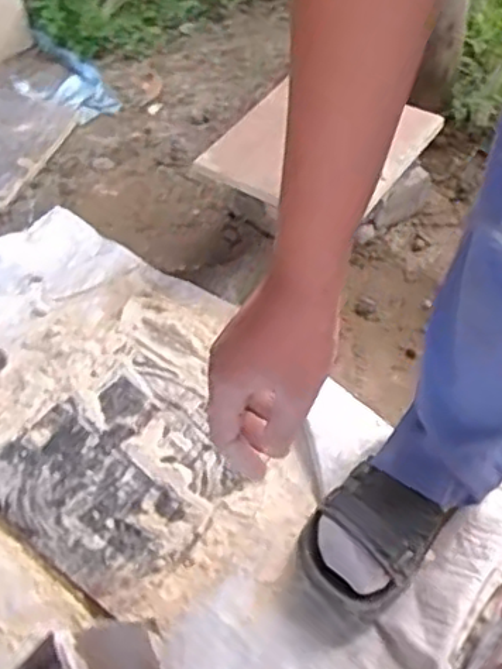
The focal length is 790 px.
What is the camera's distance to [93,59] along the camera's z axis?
4.773ft

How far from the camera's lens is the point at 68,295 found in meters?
1.077

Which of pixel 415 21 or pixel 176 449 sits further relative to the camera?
pixel 176 449

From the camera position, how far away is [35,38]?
1442 millimetres

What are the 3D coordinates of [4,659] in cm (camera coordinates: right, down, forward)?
(-23.1, 30.5, 76.7)

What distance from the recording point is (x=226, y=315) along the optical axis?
1.016 metres

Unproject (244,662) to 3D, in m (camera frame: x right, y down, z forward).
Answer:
(-0.005, 0.308, 0.760)

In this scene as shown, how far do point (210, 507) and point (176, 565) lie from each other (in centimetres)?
7.0

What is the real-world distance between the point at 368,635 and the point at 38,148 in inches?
35.68

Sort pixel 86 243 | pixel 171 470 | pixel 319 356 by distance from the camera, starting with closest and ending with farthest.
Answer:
pixel 319 356 < pixel 171 470 < pixel 86 243

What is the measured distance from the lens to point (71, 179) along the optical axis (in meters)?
1.244

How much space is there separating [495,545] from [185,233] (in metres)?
0.617

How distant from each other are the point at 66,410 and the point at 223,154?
0.388 meters

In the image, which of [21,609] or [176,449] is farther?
[176,449]

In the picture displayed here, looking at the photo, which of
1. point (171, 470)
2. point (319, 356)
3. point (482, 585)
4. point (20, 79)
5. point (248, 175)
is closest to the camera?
point (319, 356)

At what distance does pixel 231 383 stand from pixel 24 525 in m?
0.438

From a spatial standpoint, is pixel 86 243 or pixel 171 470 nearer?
pixel 171 470

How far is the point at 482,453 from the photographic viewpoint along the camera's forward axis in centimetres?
80.1

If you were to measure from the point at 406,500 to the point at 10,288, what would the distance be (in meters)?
0.609

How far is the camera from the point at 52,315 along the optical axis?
105.7 cm

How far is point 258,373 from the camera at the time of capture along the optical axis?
513 mm

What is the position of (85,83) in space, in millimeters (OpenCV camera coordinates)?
(-300, -455, 1416)

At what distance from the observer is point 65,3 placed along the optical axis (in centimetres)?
145.7
